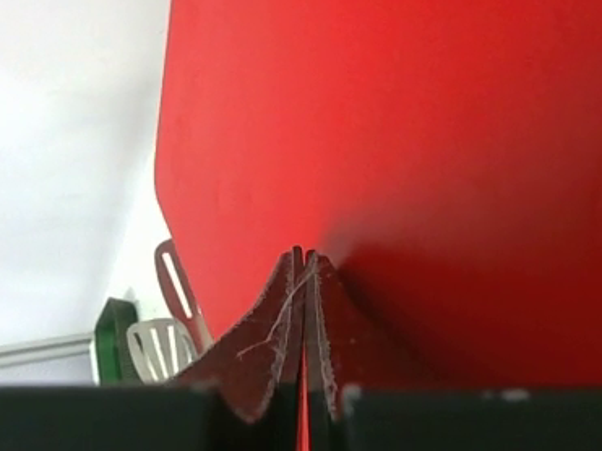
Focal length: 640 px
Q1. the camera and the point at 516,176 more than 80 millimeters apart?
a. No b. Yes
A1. b

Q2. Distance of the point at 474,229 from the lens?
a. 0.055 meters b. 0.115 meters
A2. b

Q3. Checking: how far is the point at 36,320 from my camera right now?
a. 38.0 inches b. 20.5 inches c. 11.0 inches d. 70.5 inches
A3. a

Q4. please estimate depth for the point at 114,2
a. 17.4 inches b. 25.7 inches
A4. a

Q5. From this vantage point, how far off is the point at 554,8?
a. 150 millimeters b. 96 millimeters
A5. b

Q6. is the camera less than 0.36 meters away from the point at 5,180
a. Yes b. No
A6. b

